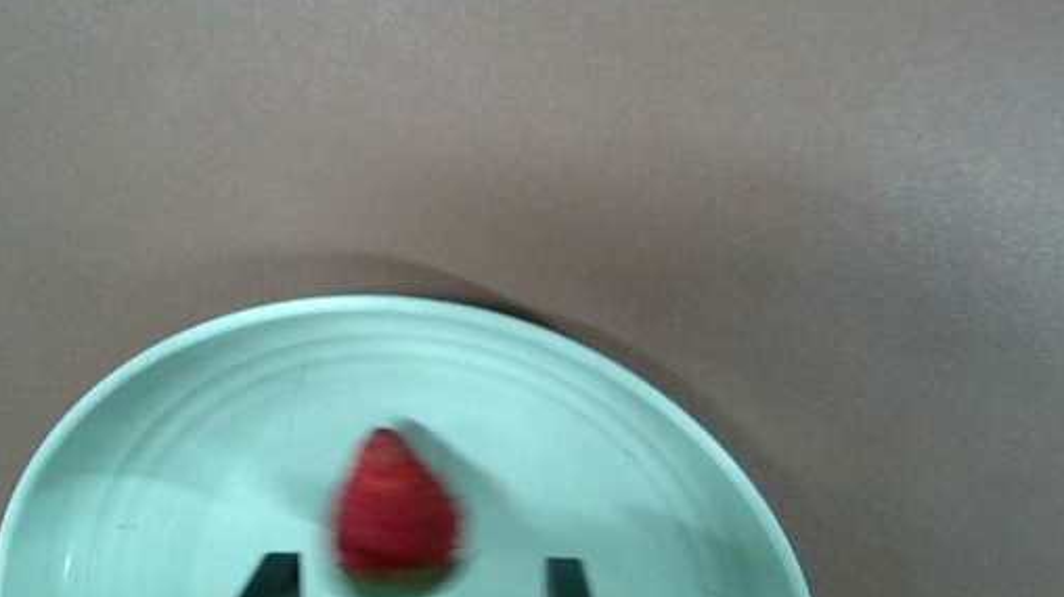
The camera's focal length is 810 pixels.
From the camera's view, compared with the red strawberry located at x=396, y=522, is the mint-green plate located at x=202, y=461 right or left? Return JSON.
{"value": "left"}
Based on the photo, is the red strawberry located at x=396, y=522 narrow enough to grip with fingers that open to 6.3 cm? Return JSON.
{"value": true}
